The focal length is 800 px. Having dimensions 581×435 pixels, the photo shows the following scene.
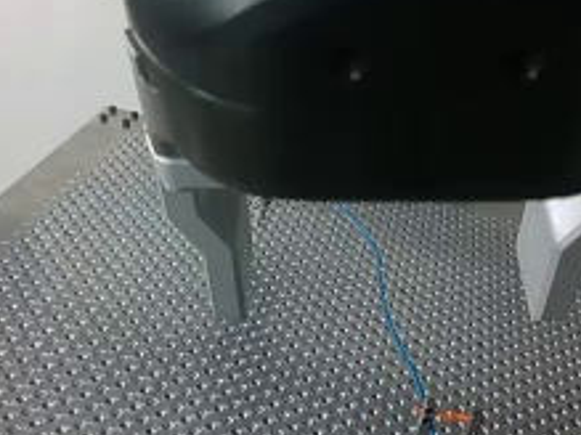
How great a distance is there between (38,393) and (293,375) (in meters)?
0.202

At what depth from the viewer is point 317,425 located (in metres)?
0.625

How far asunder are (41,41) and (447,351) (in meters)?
1.160

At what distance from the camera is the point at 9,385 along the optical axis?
2.028ft

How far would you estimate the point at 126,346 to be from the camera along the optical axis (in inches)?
26.61

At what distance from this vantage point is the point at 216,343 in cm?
69.5

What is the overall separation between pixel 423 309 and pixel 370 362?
0.110 metres

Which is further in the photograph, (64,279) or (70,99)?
(70,99)

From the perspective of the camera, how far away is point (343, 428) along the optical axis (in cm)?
62.7

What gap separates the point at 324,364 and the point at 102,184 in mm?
364

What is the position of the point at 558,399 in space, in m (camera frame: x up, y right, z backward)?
(-0.160, 0.236, -0.695)

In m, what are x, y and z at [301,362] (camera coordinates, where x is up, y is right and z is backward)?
(-0.125, 0.009, -0.689)

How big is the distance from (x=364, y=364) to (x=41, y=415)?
0.884 feet

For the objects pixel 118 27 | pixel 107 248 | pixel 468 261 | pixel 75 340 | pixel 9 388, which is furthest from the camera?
pixel 118 27

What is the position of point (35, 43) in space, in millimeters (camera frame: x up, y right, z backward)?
(333, -488, -1603)

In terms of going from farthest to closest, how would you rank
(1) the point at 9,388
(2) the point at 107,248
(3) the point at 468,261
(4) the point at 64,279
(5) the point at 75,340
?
(3) the point at 468,261 > (2) the point at 107,248 > (4) the point at 64,279 > (5) the point at 75,340 > (1) the point at 9,388

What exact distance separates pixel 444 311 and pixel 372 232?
0.153 meters

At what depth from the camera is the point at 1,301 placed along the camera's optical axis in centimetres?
70.4

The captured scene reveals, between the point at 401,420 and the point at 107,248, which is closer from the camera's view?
the point at 401,420

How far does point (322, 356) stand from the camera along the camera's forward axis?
701mm

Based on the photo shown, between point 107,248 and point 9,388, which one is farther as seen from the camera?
point 107,248

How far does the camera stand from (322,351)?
0.706 metres

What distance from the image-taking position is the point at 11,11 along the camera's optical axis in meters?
1.580
